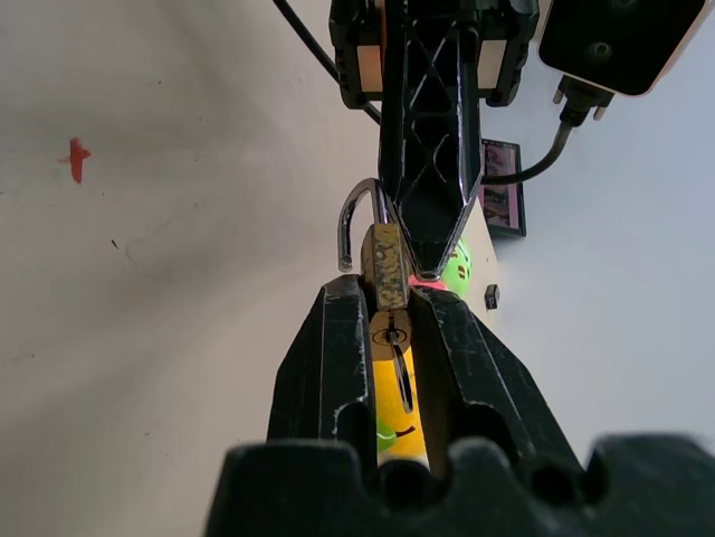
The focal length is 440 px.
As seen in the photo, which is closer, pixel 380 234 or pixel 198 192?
pixel 380 234

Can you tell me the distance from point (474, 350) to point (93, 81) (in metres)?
0.178

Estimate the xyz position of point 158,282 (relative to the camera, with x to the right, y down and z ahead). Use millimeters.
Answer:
(-83, 6, 187)

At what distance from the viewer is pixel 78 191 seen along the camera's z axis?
0.525 feet

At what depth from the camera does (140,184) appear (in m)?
0.183

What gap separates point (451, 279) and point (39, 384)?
339 mm

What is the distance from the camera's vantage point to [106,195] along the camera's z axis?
16.9 cm

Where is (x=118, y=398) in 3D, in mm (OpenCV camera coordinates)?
(-90, 50, 167)

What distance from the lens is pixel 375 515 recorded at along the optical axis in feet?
0.170

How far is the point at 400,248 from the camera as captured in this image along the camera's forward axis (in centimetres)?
11.0

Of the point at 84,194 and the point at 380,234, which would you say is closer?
the point at 380,234

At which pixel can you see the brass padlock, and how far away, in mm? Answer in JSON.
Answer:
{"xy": [388, 292], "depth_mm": 98}

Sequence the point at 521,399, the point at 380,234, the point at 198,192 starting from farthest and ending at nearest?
the point at 198,192 → the point at 380,234 → the point at 521,399

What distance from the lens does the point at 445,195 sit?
11.3 centimetres

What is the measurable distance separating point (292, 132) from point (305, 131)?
1.6 cm

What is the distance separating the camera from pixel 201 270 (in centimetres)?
20.9

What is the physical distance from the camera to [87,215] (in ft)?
0.532

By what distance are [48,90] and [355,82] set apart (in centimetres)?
11.0
